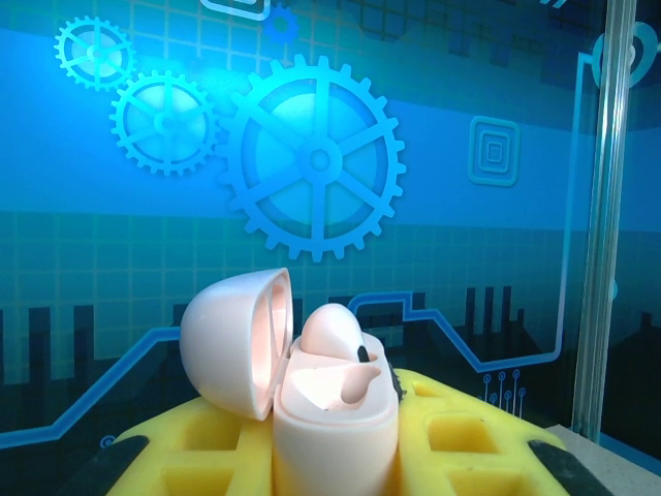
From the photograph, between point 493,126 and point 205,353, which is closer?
point 205,353

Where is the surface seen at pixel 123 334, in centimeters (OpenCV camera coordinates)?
(-25.3, 10.6, 48.9)

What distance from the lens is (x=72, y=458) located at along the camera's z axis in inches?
18.62

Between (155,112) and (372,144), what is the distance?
0.303m

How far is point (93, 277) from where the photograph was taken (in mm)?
472

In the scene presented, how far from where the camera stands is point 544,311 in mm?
784

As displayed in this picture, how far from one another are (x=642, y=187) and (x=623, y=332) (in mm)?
280

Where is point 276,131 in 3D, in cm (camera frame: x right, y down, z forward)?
(-7.4, -15.8, 54.9)

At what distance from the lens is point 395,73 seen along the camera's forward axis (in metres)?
0.615

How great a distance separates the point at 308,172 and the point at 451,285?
0.317 meters

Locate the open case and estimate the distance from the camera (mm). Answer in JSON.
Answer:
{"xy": [336, 444], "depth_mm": 55}

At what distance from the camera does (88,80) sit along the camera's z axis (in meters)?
0.456

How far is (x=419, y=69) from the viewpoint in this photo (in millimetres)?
633

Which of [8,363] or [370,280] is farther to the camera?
[370,280]

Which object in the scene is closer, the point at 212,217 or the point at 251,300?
the point at 251,300

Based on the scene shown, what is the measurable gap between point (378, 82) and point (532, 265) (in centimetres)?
44.9

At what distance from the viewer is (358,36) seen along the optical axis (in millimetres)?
587

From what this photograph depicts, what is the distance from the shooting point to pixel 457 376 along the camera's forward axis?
0.706 m
